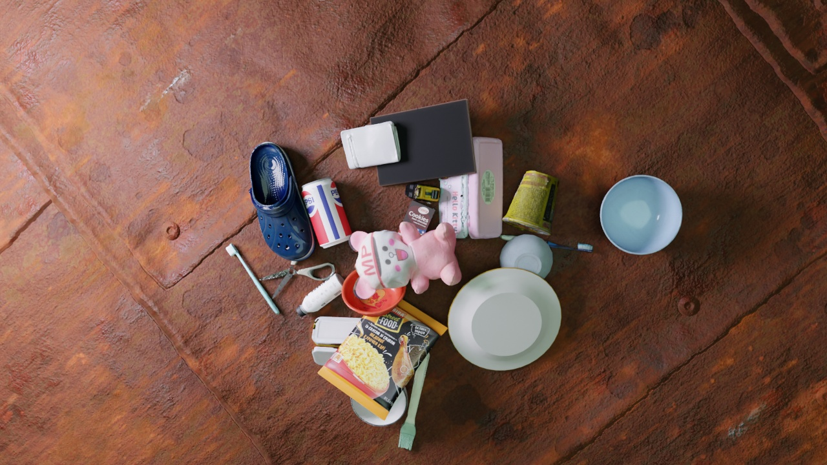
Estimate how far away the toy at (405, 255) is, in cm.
115.6
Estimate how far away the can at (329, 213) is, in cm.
120.3
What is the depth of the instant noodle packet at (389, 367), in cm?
117.7
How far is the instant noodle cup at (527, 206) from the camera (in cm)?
115.8
